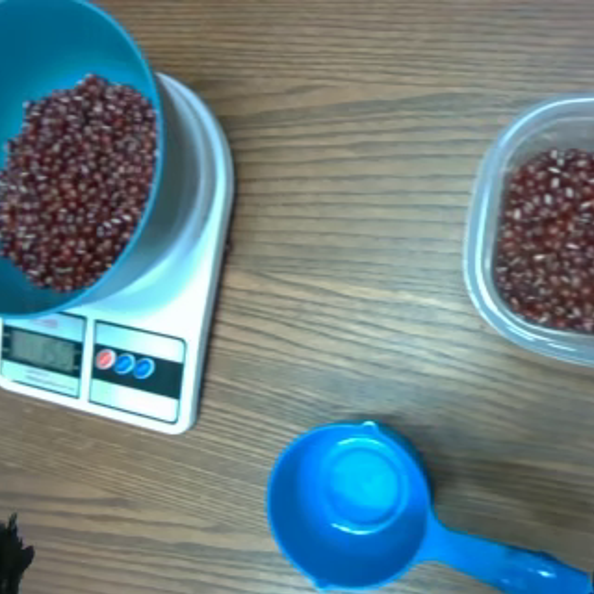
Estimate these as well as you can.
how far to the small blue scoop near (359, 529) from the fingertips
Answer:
Approx. 0.269 m
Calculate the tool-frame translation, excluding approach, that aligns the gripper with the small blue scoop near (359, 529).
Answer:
Right by 0.025 m, down by 0.180 m
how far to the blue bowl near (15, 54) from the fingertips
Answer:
Approx. 0.356 m
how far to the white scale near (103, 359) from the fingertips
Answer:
Approx. 0.323 m
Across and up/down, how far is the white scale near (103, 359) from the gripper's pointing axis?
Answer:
Left by 0.138 m, down by 0.106 m
